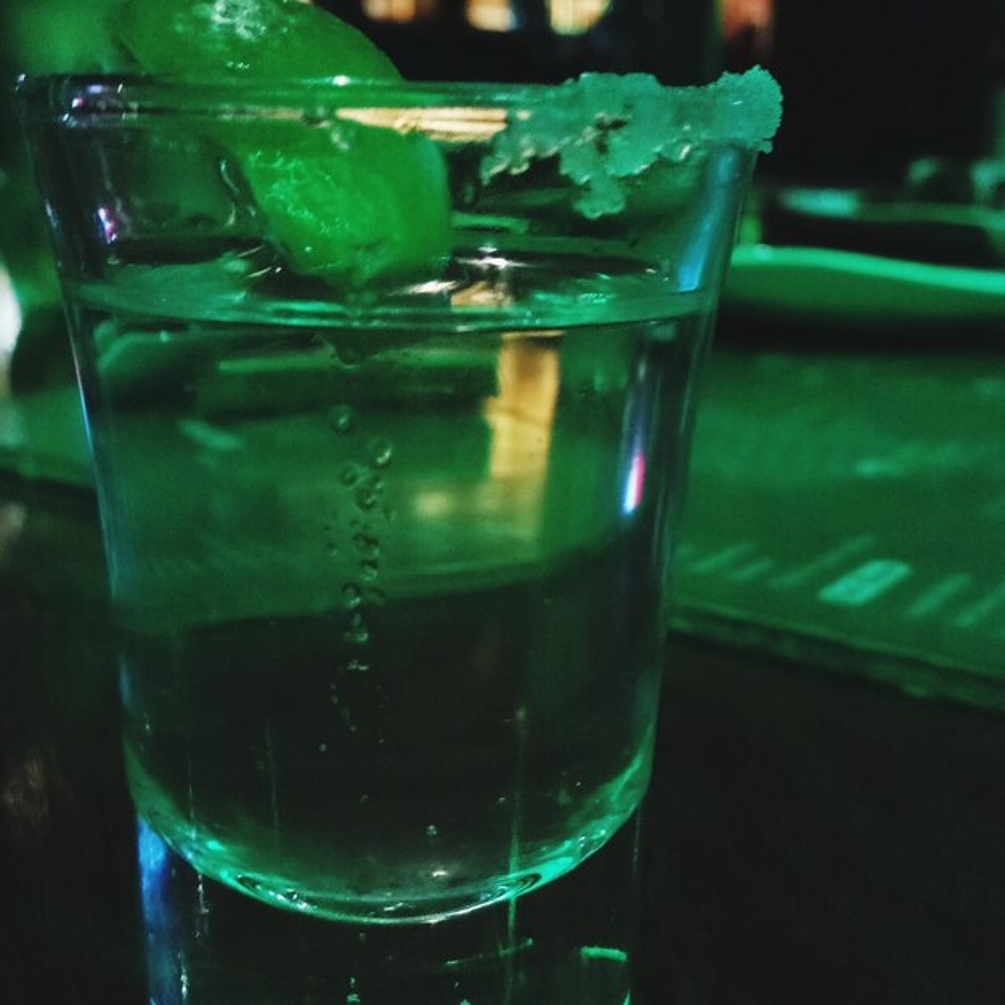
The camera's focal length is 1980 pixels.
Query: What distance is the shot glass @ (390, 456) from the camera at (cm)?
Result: Roughly 12.4cm
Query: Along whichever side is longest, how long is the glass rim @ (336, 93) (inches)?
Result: Roughly 1.8in
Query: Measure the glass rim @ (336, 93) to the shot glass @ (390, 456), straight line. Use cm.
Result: Roughly 2.3cm
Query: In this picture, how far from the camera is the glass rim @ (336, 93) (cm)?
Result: Roughly 11.4cm
